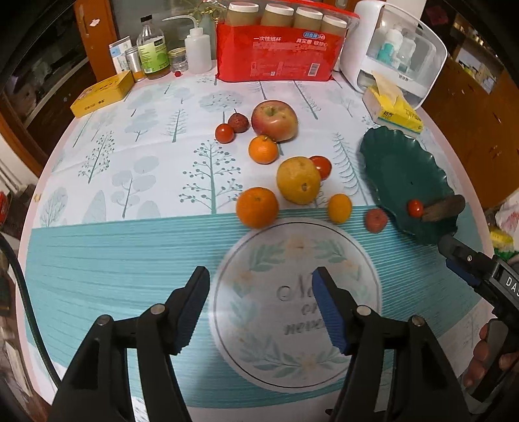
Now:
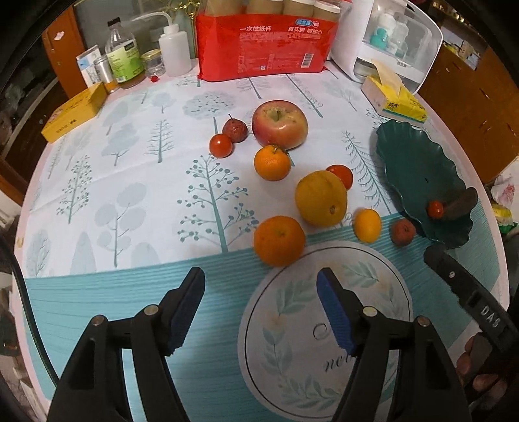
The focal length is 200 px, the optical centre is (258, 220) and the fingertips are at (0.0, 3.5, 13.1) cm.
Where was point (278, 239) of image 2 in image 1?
[254, 204]
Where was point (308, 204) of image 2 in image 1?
[285, 182]
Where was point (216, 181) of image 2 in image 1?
[216, 160]
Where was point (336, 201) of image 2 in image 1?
[308, 181]
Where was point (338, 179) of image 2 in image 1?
[313, 165]
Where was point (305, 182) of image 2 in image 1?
[284, 164]
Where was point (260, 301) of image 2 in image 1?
[235, 256]
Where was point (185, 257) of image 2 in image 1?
[181, 214]
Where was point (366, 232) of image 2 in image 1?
[336, 213]
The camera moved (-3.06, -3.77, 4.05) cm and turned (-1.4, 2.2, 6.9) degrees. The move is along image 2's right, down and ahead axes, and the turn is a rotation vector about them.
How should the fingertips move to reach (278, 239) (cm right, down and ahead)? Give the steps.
In image 1: (254, 204)
Lens distortion: small
Without the rotation = (254, 204) rotated by (1.4, -2.2, -6.9) degrees = (244, 200)
Disparity in y = 200 - 239 = -39 px
Pixels from centre = 200 - 220 = -20 px
Depth = (focal length · move down - pixels from centre · move ahead) / disparity = (200 · (-3.77) - (-20) · 4.05) / (-39) = (-754 - (-81)) / (-39) = -673 / (-39) = 17.3 cm
Right of the camera = (x - centre x) · depth / focal length = (278 - 258) · 17.3 / 200 = 1.7 cm
Down from the camera = (y - centre y) · depth / focal length = (239 - 220) · 17.3 / 200 = 1.6 cm
Offset = (right, down, depth) - fingertips = (1.7, 1.6, 17.3) - (0.0, 3.5, 13.1) = (1.7, -1.9, 4.2) cm
Would closing now pinch that exact spot? no
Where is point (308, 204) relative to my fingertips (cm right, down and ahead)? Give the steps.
In image 1: (285, 182)
Lens distortion: small
Without the rotation = (285, 182) rotated by (1.4, -2.2, -6.9) degrees = (272, 175)
Disparity in x = 272 - 308 = -36 px
Pixels from centre = 272 - 258 = 14 px
Depth = (focal length · move right - pixels from centre · move ahead) / disparity = (200 · (-3.06) - 14 · 4.05) / (-36) = (-612 - 56.7) / (-36) = -668.7 / (-36) = 18.6 cm
Right of the camera ≈ 4.8 cm
Down from the camera ≈ -1.5 cm
Offset = (right, down, depth) - fingertips = (4.8, -1.5, 18.6) - (0.0, 3.5, 13.1) = (4.8, -5.0, 5.5) cm
Would closing now pinch that exact spot? no
